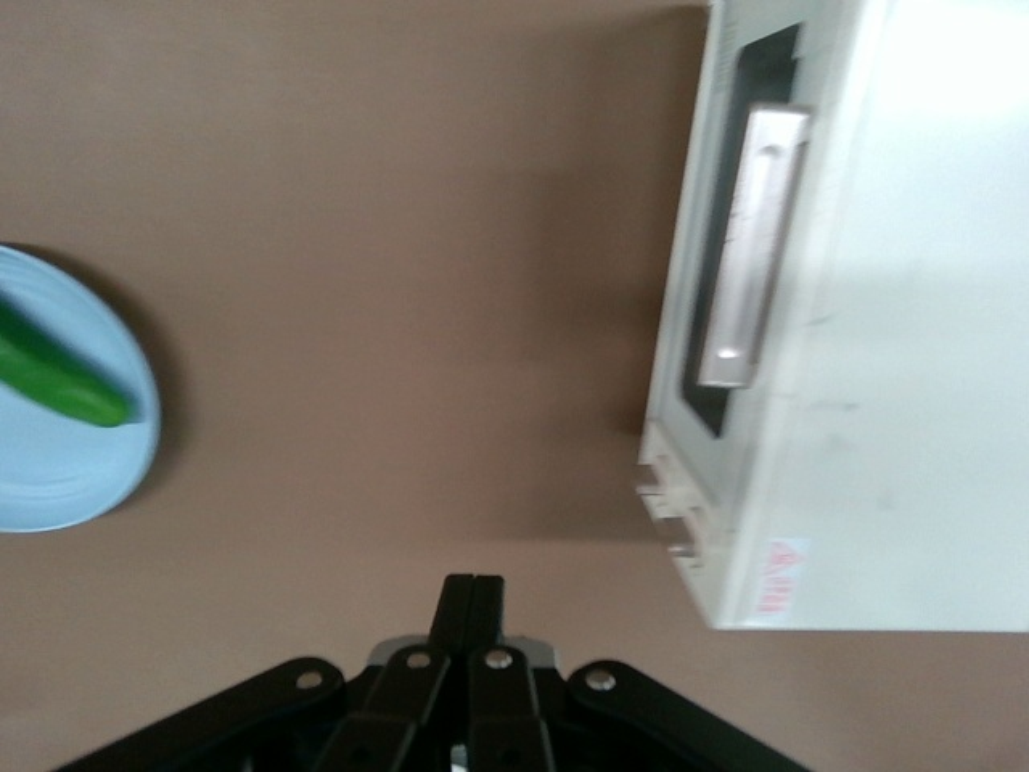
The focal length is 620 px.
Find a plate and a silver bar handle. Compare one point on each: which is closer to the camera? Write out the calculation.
Plate: at (69, 470), depth ≈ 46.6 cm
Silver bar handle: at (777, 127), depth ≈ 26.9 cm
Comparison: 26.9 < 46.6
Answer: silver bar handle
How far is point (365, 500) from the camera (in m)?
0.517
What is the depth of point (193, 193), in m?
0.425
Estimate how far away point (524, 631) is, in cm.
58.3
